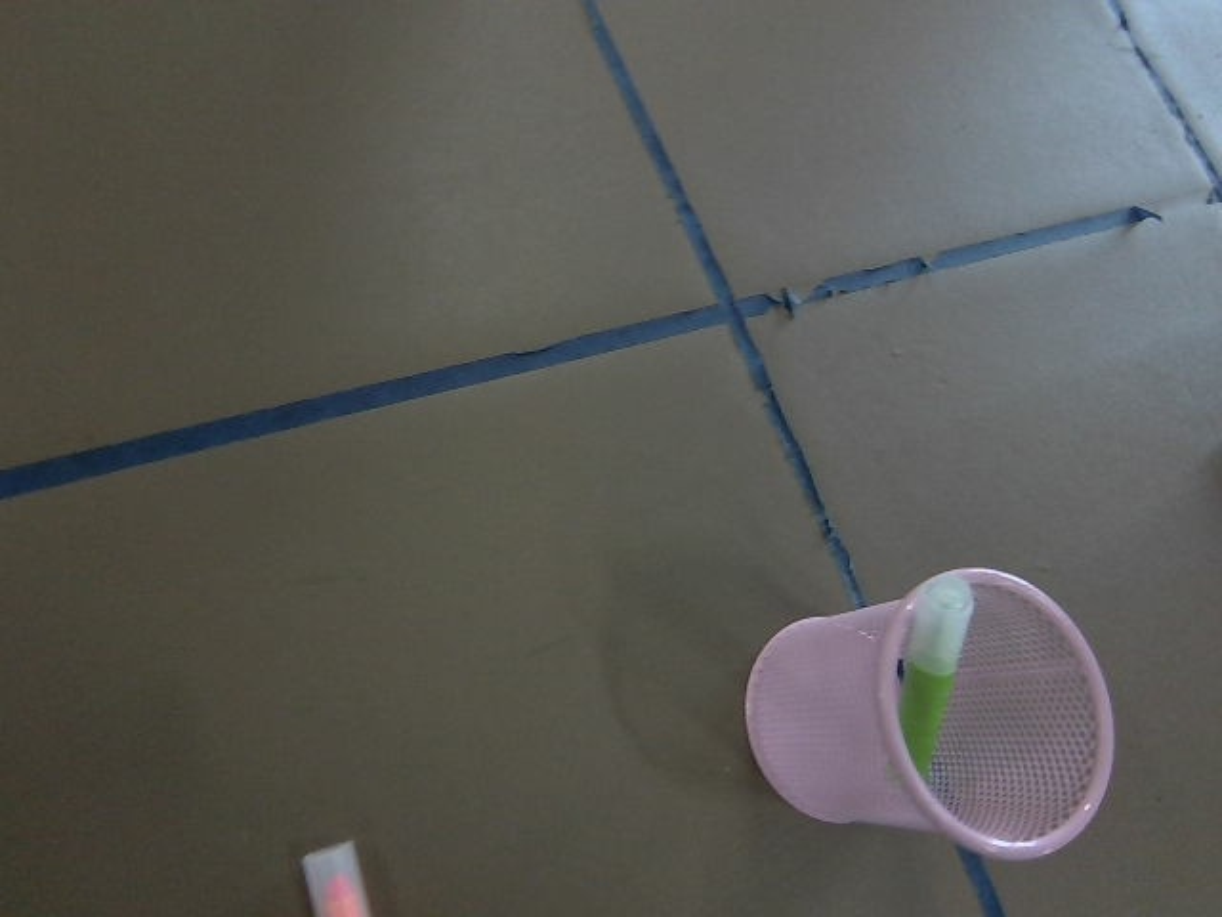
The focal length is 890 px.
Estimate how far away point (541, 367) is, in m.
0.378
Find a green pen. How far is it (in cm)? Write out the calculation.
Pixel: (944, 610)
Edge pixels: (903, 666), (953, 679)
Size in the image = sqrt((953 - 903)^2 + (679 - 666)^2) = 52 px
Actual size: about 1.7 cm
Distance = focal length * actual size / size in the image = 890 * 1.7 / 52 = 29.1 cm
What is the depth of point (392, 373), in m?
0.356
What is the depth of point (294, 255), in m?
0.357
